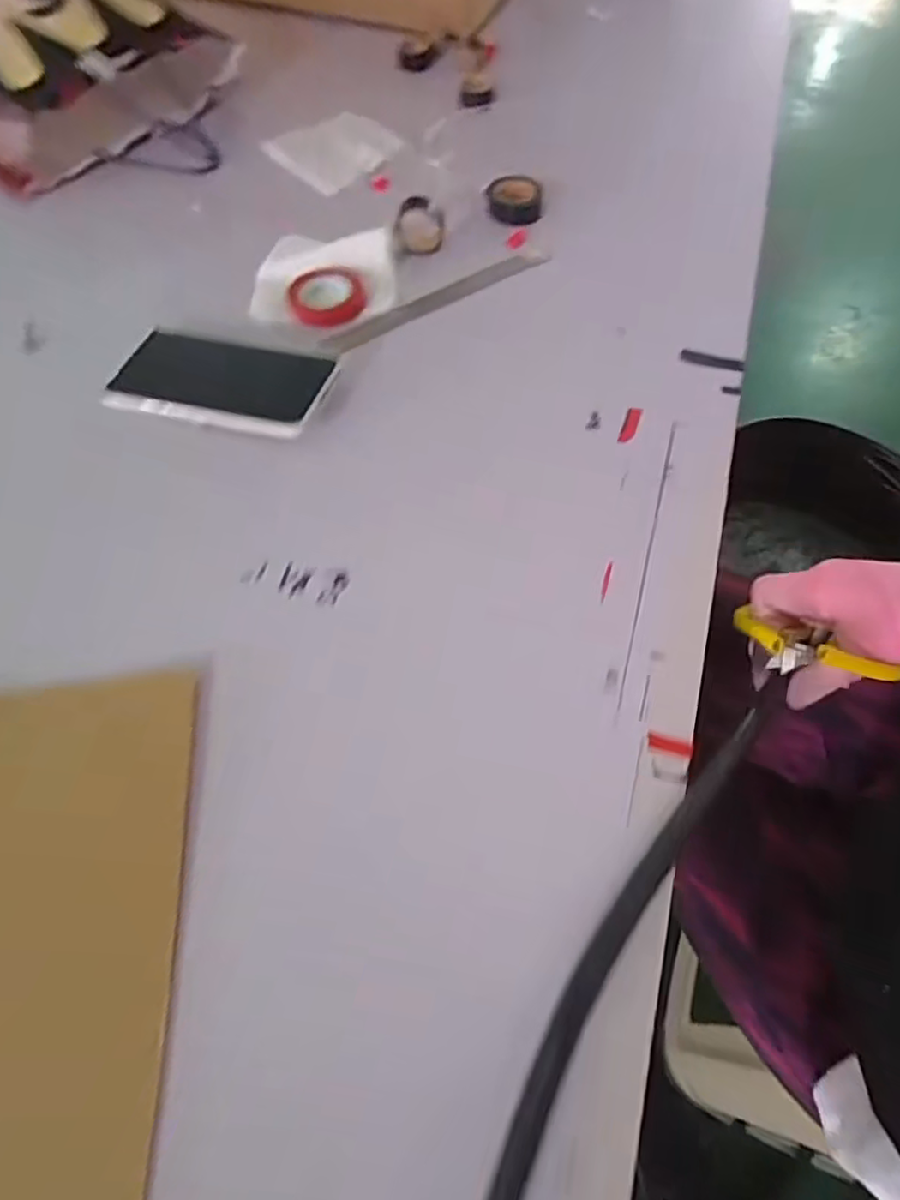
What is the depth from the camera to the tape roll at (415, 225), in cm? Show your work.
Edges: (418, 195), (418, 256)
True size parallel to the image plane ≈ 5.2 cm
Size in the image = 256 - 195 = 61 px
Focal length ≈ 640 px
Distance = focal length × true size / size in the image = 640 × 5.2 / 61 = 54.6 cm
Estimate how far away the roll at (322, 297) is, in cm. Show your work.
Edges: (286, 297), (369, 297)
True size parallel to the image plane ≈ 6.8 cm
Size in the image = 369 - 286 = 83 px
Distance = focal length × true size / size in the image = 640 × 6.8 / 83 = 52.4 cm
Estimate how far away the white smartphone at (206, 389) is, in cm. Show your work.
Edges: (122, 365), (321, 400)
True size parallel to the image plane ≈ 14.6 cm
Size in the image = √((321 - 122)² + (400 - 365)²) = 202 px
Distance = focal length × true size / size in the image = 640 × 14.6 / 202 = 46.3 cm
